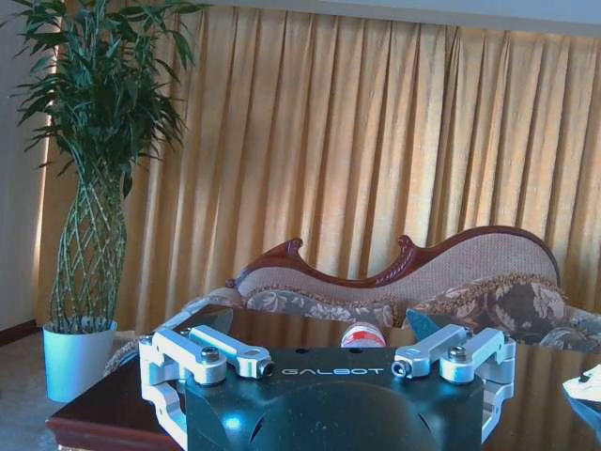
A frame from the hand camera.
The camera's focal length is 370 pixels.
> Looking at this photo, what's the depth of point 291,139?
248.1 cm
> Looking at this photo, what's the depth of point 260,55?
247.1 cm
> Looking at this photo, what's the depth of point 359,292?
186.1 cm
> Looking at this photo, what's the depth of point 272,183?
250.3 cm
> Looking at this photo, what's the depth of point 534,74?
240.8 cm
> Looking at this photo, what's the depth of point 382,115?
244.2 cm
